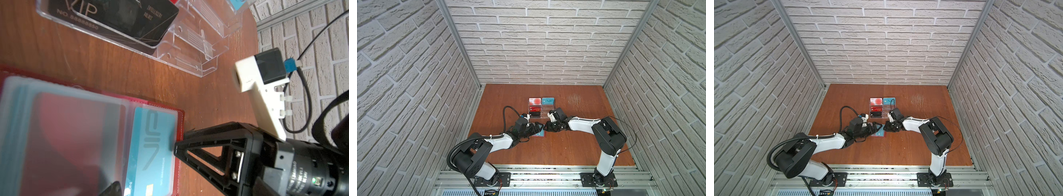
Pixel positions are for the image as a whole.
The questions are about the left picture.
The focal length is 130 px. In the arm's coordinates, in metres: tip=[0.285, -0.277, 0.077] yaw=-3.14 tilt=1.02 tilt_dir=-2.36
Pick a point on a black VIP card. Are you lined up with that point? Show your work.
Black VIP card: pixel (116, 7)
Spot straight below the gripper: (138, 172)
Offset right in the image ≈ -0.044 m
Offset up in the image ≈ 0.126 m
Image right, in the arm's axes = (cos(yaw), sin(yaw)) = (cos(-3.14), sin(-3.14)) = (-1.000, -0.002)
Image up, in the arm's axes = (-sin(yaw), cos(yaw)) = (0.002, -1.000)
Move = offset right × image right + offset up × image up = -0.044 × (-1.000, -0.002) + 0.126 × (0.002, -1.000) = (0.044, -0.126) m
New position = tip + move = (0.285, -0.277) + (0.044, -0.126) = (0.329, -0.403) m
Distance to move = √(0.044² + (-0.126)²) = 0.133 m
Lined up (within 0.02 m)? 0.133 ≥ 0.02, so no
